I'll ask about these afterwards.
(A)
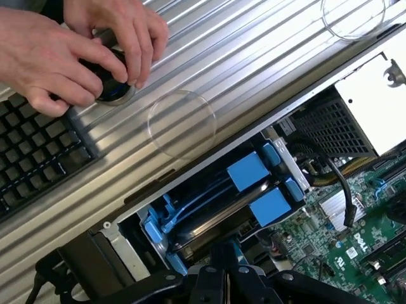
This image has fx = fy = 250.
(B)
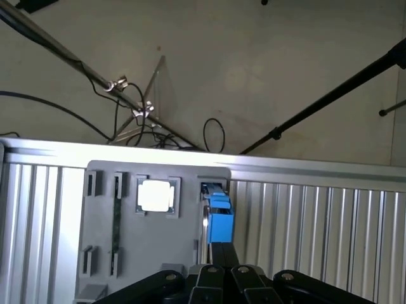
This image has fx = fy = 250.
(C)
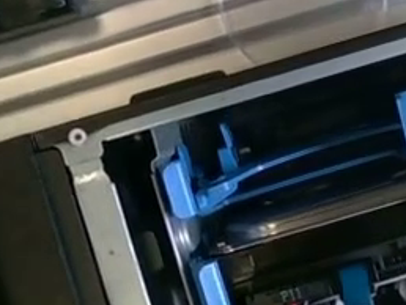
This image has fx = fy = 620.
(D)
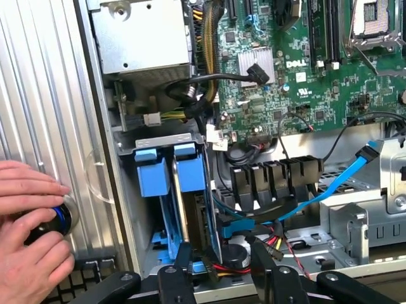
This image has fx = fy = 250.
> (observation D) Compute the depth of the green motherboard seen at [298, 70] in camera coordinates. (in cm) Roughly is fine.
33
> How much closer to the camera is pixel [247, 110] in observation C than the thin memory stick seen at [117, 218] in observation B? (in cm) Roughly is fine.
11
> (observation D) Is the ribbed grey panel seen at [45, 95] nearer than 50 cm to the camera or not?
yep
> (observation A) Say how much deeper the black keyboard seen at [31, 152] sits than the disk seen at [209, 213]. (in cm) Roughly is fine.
11
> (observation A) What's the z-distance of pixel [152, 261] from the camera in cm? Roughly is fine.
18
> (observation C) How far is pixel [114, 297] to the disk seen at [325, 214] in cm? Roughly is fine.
7
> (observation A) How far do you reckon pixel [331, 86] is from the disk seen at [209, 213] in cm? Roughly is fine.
14
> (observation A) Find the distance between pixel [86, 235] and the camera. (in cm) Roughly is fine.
17
